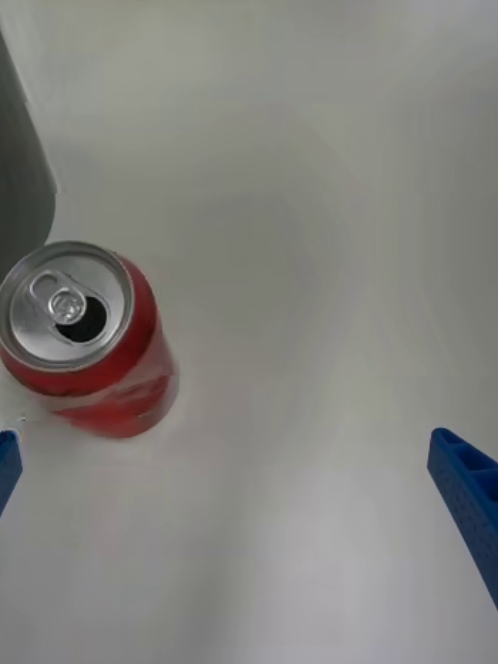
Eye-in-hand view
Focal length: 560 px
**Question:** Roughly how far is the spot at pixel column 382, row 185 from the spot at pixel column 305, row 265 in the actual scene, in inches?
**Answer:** 3.3

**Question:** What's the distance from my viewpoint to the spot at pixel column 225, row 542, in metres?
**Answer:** 0.301

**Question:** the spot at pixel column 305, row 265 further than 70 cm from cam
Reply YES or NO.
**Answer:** NO

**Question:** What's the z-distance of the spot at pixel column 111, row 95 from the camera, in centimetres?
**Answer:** 40.6

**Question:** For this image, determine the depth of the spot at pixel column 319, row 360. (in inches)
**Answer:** 13.2

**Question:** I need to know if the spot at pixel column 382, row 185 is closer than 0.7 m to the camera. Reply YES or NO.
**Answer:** YES

